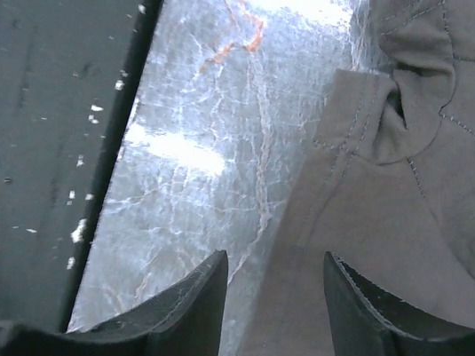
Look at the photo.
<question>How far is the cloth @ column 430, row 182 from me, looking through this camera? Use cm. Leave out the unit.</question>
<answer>14.9</answer>
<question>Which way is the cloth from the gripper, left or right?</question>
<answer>right</answer>
